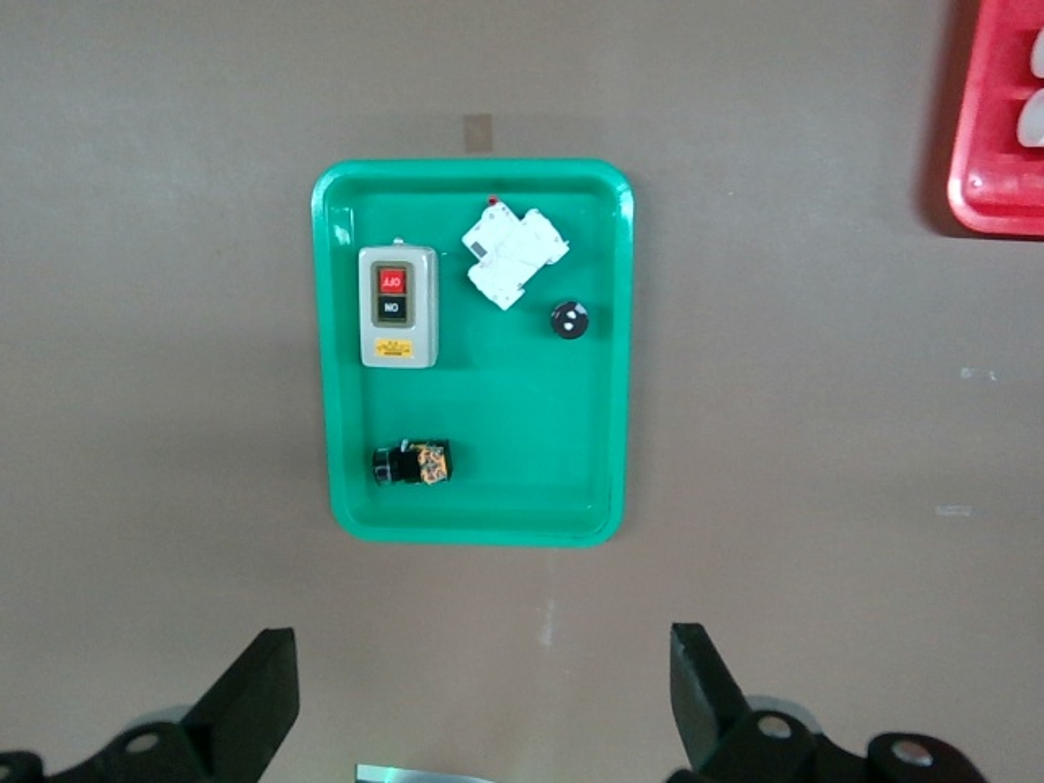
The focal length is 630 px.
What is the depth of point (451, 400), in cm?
57.5
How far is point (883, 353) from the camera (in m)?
0.544
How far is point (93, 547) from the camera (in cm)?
63.3
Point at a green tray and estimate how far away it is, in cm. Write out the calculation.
Location: (527, 403)
Endpoints: (472, 160), (472, 542)
Apparent size = 542 - 160 = 382 px
True size ≈ 33.0 cm
Distance from the camera = focal length · true size / apparent size = 630 · 33.0 / 382 = 54.4 cm
